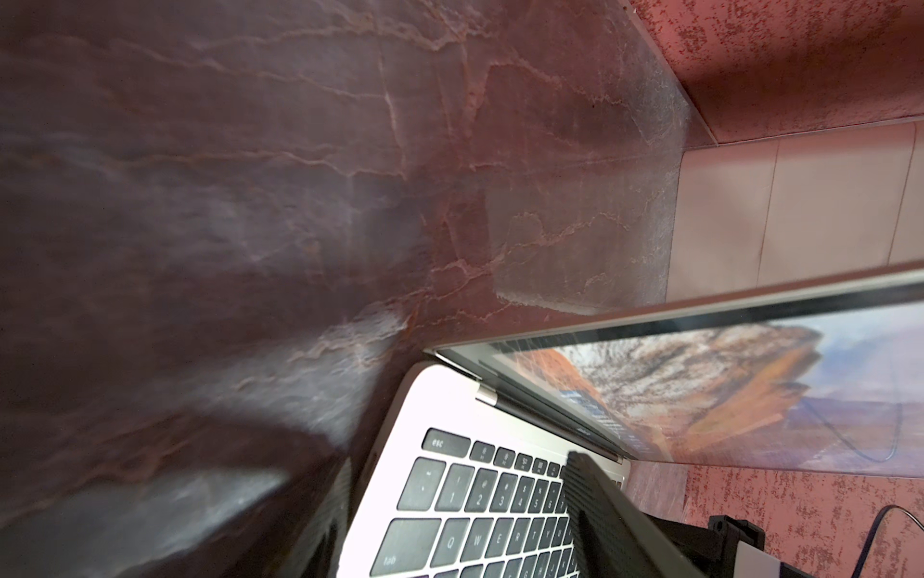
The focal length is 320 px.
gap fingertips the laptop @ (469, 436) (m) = 0.031
